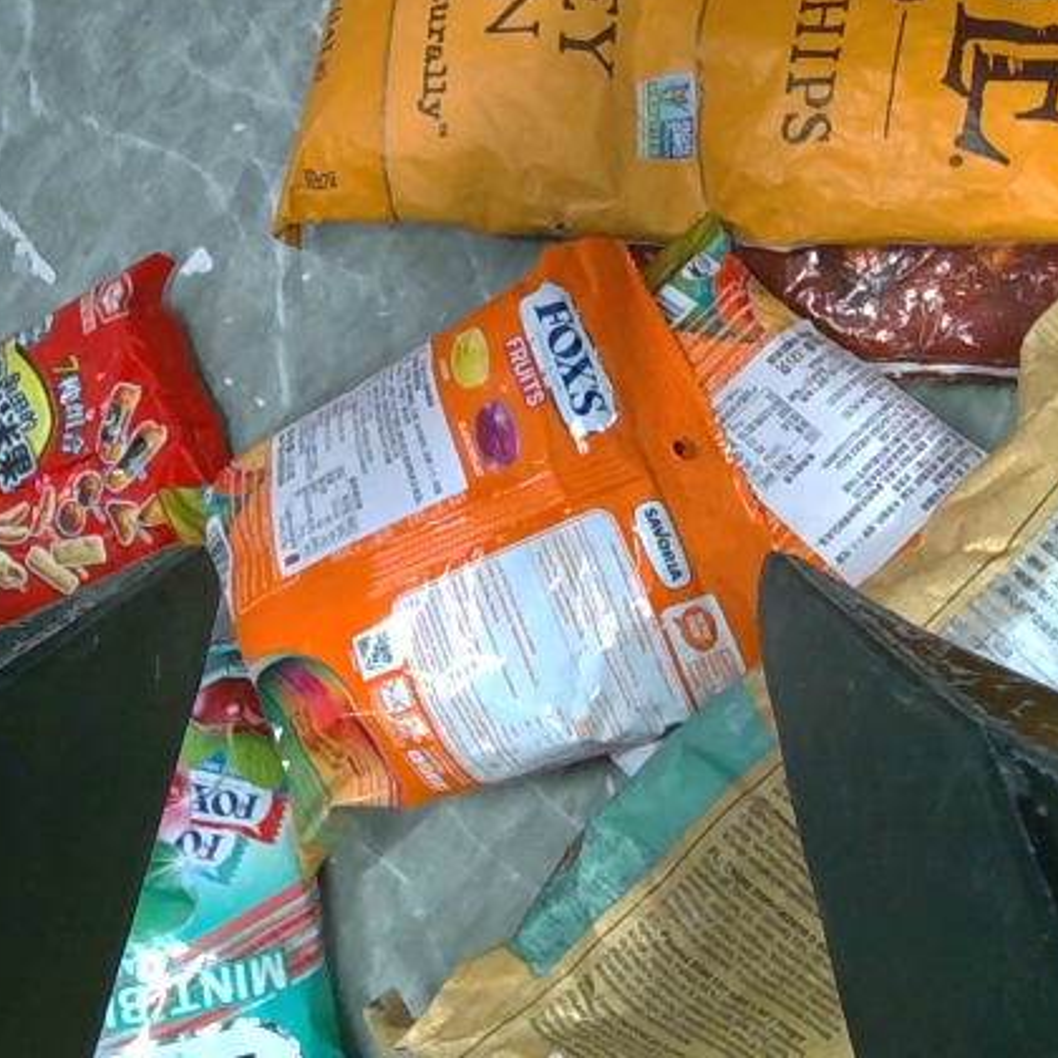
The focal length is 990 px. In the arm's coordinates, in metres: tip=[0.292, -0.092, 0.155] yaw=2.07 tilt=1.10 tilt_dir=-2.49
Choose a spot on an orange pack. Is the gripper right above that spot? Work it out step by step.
Orange pack: at (487, 565)
Going straight down, the gripper lands at: (648, 616)
Error right in the image ≈ -0.041 m
Error up in the image ≈ 0.013 m
Image right, in the arm's axes = (cos(yaw), sin(yaw)) = (cos(2.07), sin(2.07)) = (-0.479, 0.878)
Image up, in the arm's axes = (-sin(yaw), cos(yaw)) = (-0.878, -0.479)
Move = error right × image right + error up × image up = -0.041 × (-0.479, 0.878) + 0.013 × (-0.878, -0.479) = (0.008, -0.042) m
Goal = tip + move = (0.292, -0.092) + (0.008, -0.042) = (0.300, -0.134) m
Length of the move = √(0.008² + (-0.042)²) = 0.043 m
Lined up (within 0.02 m)? 0.043 ≥ 0.02, so no
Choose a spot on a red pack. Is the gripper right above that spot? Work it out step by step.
Red pack: at (16, 472)
Going straight down, the gripper lands at: (648, 616)
Error right in the image ≈ -0.217 m
Error up in the image ≈ 0.051 m
Image right, in the arm's axes = (cos(yaw), sin(yaw)) = (cos(2.07), sin(2.07)) = (-0.479, 0.878)
Image up, in the arm's axes = (-sin(yaw), cos(yaw)) = (-0.878, -0.479)
Move = error right × image right + error up × image up = -0.217 × (-0.479, 0.878) + 0.051 × (-0.878, -0.479) = (0.059, -0.215) m
Goal = tip + move = (0.292, -0.092) + (0.059, -0.215) = (0.351, -0.307) m
Length of the move = √(0.059² + (-0.215)²) = 0.223 m
Lined up (within 0.02 m)? 0.223 ≥ 0.02, so no
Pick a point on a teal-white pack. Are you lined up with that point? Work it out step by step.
Teal-white pack: at (225, 971)
Going straight down, the gripper lands at: (648, 616)
Error right in the image ≈ -0.122 m
Error up in the image ≈ -0.094 m
Image right, in the arm's axes = (cos(yaw), sin(yaw)) = (cos(2.07), sin(2.07)) = (-0.479, 0.878)
Image up, in the arm's axes = (-sin(yaw), cos(yaw)) = (-0.878, -0.479)
Move = error right × image right + error up × image up = -0.122 × (-0.479, 0.878) + (-0.094) × (-0.878, -0.479) = (0.141, -0.062) m
Goal = tip + move = (0.292, -0.092) + (0.141, -0.062) = (0.433, -0.154) m
Length of the move = √(0.141² + (-0.062)²) = 0.154 m
Lined up (within 0.02 m)? 0.154 ≥ 0.02, so no
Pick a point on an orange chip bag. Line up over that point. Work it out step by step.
Orange chip bag: at (807, 44)
Going straight down, the gripper lands at: (648, 616)
Error right in the image ≈ 0.044 m
Error up in the image ≈ 0.155 m
Image right, in the arm's axes = (cos(yaw), sin(yaw)) = (cos(2.07), sin(2.07)) = (-0.479, 0.878)
Image up, in the arm's axes = (-sin(yaw), cos(yaw)) = (-0.878, -0.479)
Move = error right × image right + error up × image up = 0.044 × (-0.479, 0.878) + 0.155 × (-0.878, -0.479) = (-0.157, -0.036) m
Goal = tip + move = (0.292, -0.092) + (-0.157, -0.036) = (0.135, -0.128) m
Length of the move = √((-0.157)² + (-0.036)²) = 0.161 m
Lined up to begin with (within 0.02 m)? 0.161 ≥ 0.02, so no
